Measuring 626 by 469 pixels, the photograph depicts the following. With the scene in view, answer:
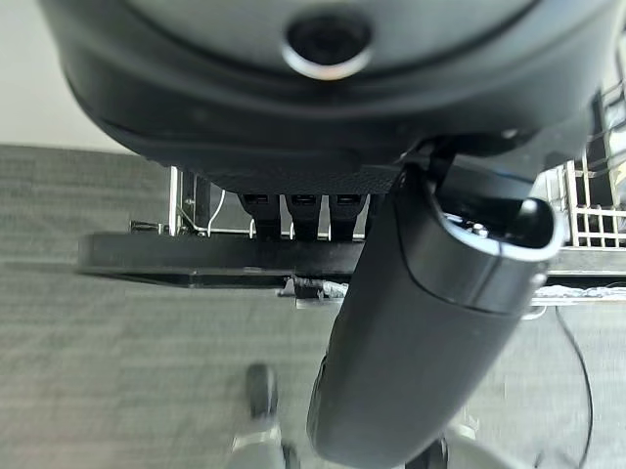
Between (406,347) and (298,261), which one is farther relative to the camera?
(298,261)

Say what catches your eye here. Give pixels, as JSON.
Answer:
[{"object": "floor", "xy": [116, 390]}]

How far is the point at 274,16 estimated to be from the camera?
42mm

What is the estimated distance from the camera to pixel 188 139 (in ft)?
0.185

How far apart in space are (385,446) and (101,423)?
31.86 inches

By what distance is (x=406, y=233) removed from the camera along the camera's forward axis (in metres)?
0.065

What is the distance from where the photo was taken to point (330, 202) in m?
0.117

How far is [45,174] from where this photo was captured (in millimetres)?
658

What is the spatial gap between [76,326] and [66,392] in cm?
13.8

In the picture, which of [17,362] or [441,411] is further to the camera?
[17,362]

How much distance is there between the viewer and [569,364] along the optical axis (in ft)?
2.796

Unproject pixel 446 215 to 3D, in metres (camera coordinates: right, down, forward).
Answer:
(0.024, -0.006, 0.061)

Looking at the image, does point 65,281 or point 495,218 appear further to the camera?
point 65,281

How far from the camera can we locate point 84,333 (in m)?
0.644

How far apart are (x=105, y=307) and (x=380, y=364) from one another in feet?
2.539

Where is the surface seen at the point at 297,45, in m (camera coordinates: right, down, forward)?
(-0.005, -0.031, 0.046)

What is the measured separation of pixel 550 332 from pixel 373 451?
99.3 centimetres

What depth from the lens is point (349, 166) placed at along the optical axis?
68 millimetres
